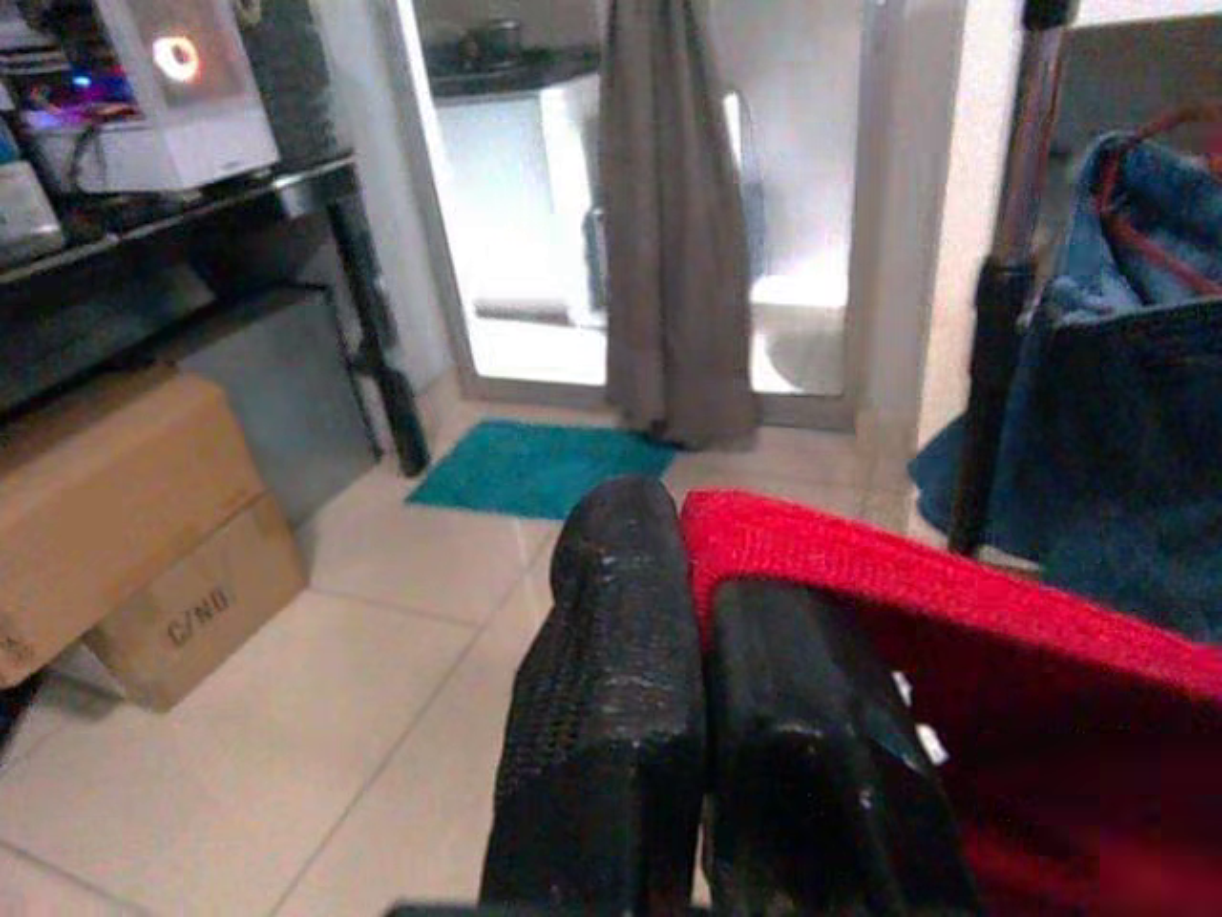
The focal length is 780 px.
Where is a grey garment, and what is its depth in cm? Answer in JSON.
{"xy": [676, 234], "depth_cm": 134.6}
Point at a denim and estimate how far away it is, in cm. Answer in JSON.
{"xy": [1110, 463], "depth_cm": 49.4}
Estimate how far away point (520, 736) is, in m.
0.061
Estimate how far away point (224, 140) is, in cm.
117.0
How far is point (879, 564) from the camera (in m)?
0.076
